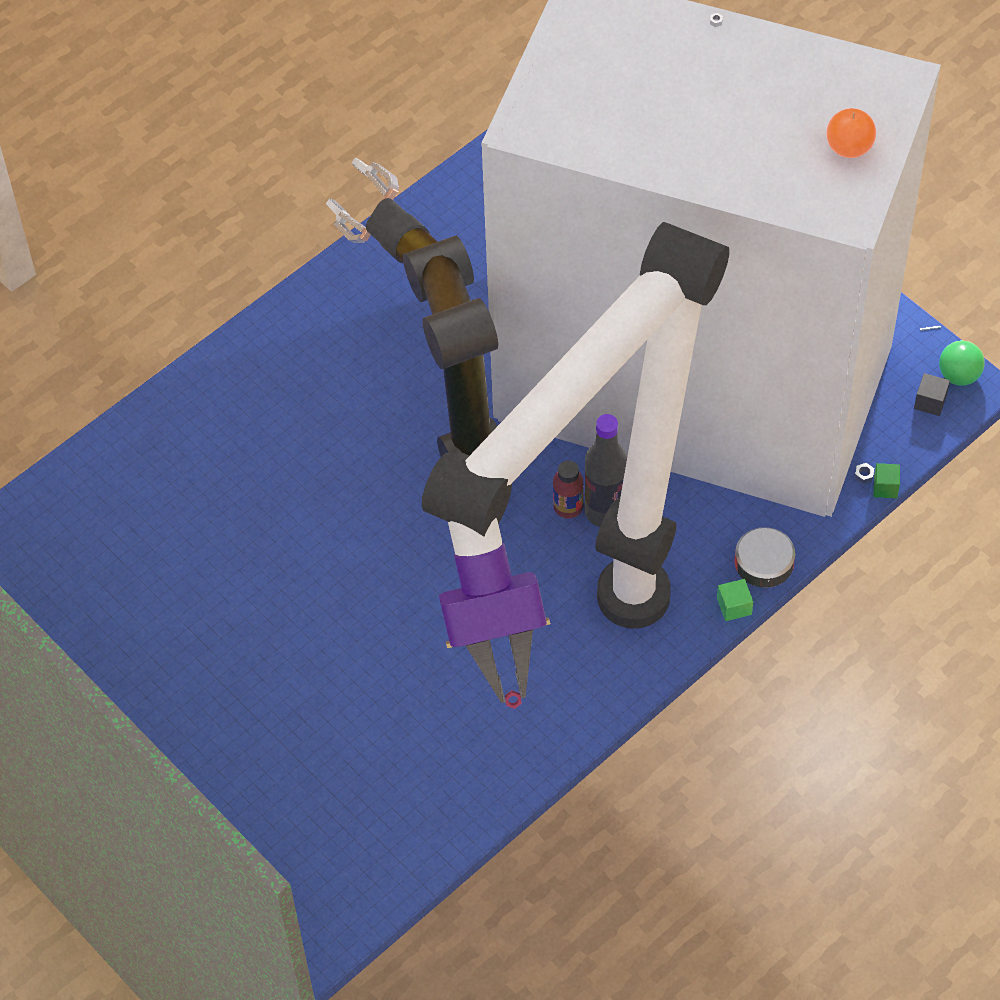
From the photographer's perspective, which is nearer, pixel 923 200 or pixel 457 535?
pixel 457 535

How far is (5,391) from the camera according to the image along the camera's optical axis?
5238mm

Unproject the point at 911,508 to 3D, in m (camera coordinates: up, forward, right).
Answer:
(-0.016, 5.056, 0.761)

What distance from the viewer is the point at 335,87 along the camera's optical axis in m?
5.618

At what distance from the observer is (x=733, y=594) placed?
385.7cm

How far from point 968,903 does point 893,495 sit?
3.236ft

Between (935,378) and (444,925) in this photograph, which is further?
(444,925)

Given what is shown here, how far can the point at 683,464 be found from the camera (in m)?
3.985

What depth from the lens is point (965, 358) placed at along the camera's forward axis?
403.1 centimetres

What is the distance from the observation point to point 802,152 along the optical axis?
350.6 cm

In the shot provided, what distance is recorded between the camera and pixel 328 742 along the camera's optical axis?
3.793 metres

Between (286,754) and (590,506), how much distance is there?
1.858ft

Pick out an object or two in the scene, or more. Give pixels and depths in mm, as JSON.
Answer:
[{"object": "nut", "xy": [866, 469], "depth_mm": 4001}, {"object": "cube", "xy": [735, 599], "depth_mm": 3853}]

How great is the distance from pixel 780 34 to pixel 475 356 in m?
0.589

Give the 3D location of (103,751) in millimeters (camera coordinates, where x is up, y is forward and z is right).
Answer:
(-323, 3509, -509)

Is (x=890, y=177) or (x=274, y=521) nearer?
(x=890, y=177)

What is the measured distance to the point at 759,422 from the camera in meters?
3.825

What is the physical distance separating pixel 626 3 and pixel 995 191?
1973mm
